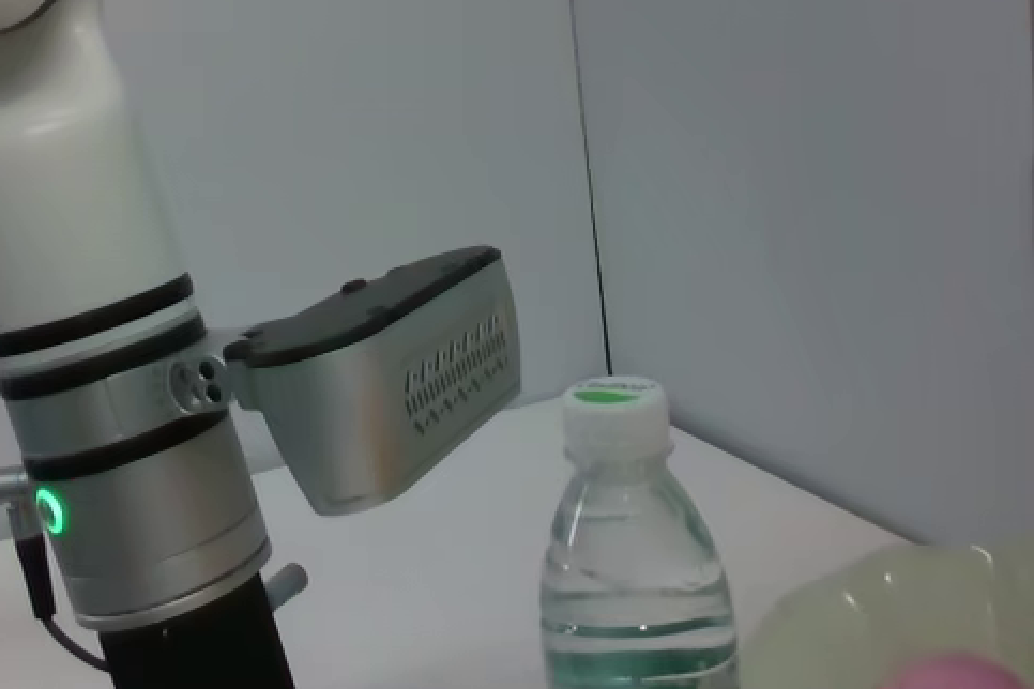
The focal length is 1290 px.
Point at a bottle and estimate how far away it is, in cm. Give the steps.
Position in the image: (641, 649)
Edges: (545, 571), (718, 561)
Apparent size = sqrt((718 - 545)^2 + (571 - 561)^2) = 173 px
Real size: about 5.3 cm
Depth = focal length * real size / apparent size = 1290 * 5.3 / 173 = 39.5 cm
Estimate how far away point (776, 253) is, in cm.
72.8
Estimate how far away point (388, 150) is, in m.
0.873
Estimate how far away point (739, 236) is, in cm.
75.8
